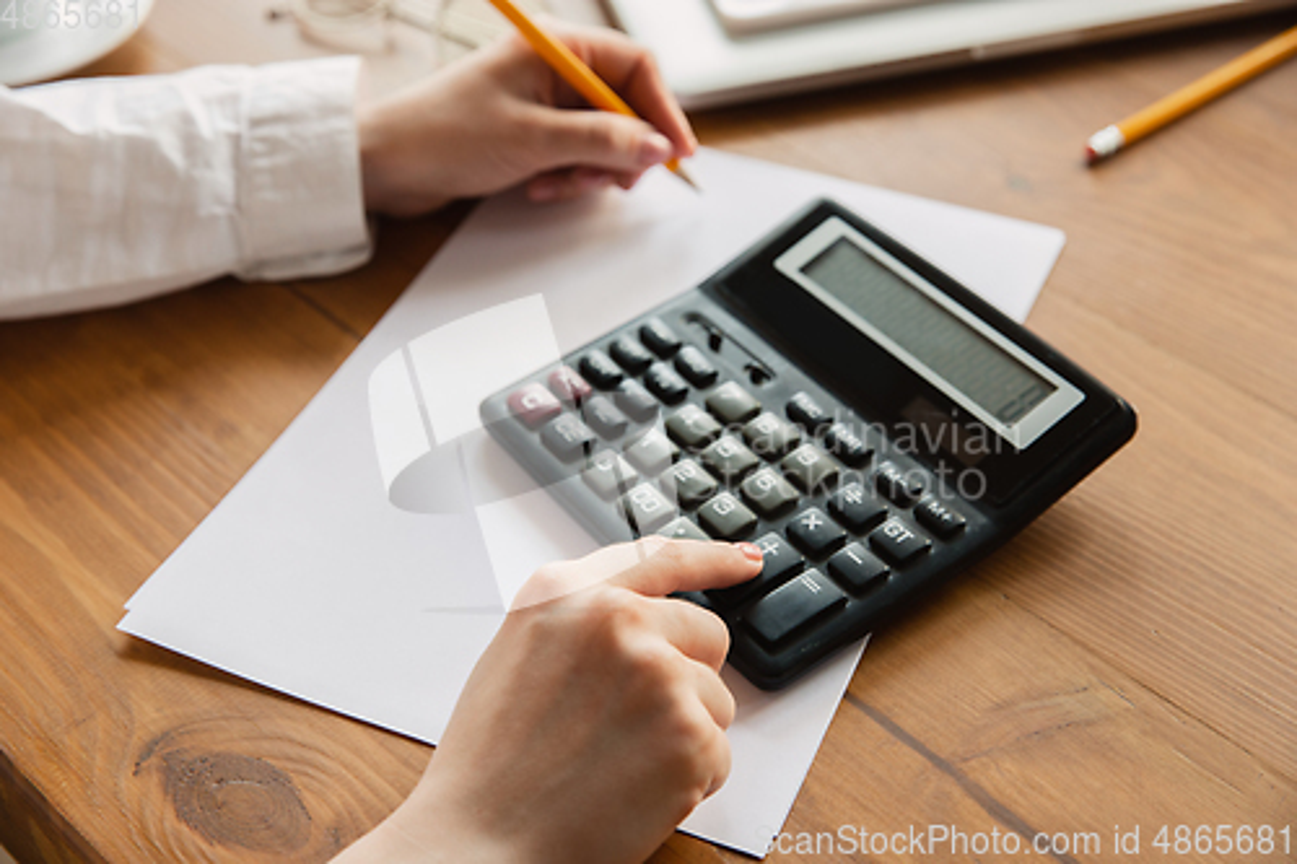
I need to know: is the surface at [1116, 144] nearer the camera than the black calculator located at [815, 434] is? no
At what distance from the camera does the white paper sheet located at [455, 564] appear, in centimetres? about 52.7 cm
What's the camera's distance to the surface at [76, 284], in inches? about 23.0 in
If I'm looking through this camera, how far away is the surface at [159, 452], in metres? about 0.552 m
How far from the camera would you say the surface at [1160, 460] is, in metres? about 0.561 m
